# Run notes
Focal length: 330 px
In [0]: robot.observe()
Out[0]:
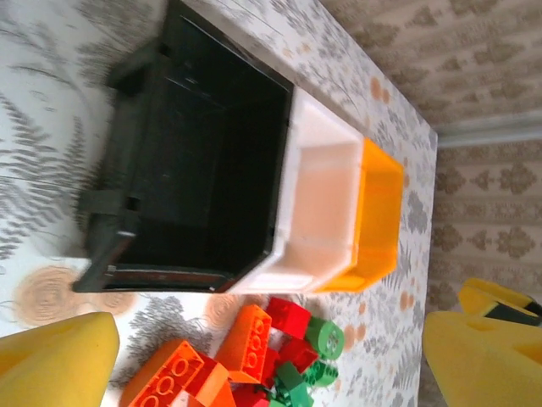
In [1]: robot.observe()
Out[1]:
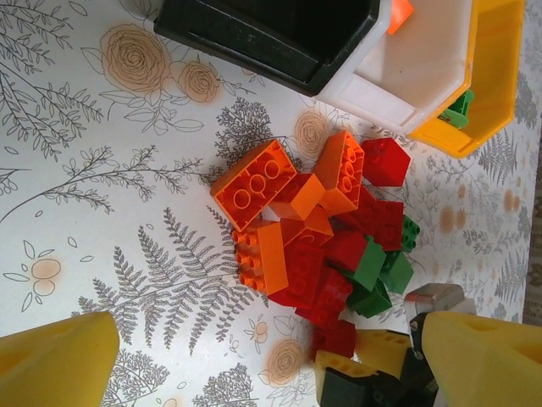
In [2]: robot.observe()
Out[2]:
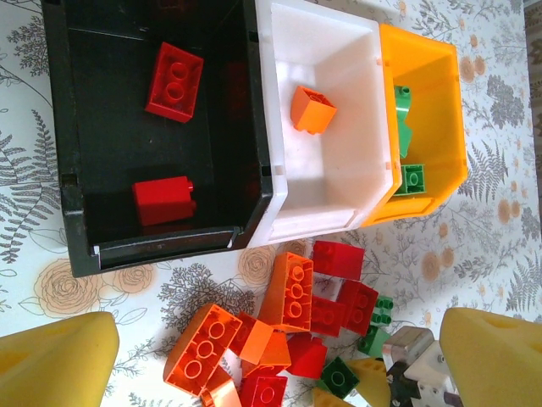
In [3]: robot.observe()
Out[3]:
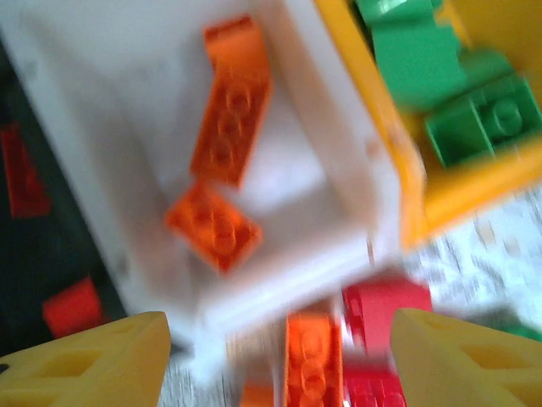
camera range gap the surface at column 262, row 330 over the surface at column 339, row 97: 7 centimeters
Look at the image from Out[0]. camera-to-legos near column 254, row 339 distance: 32 centimeters
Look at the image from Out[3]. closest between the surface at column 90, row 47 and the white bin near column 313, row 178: the surface at column 90, row 47
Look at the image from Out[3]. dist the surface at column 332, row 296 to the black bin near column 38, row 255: 19 centimeters
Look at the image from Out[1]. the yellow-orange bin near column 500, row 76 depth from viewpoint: 36 centimeters
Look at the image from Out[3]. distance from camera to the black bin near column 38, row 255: 21 centimeters
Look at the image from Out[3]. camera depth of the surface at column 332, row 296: 21 centimeters
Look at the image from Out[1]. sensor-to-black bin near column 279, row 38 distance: 21 centimeters
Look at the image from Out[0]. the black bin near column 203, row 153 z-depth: 30 centimeters
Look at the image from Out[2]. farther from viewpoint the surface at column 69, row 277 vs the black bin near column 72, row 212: the surface at column 69, row 277
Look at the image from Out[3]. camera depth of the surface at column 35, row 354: 7 centimeters
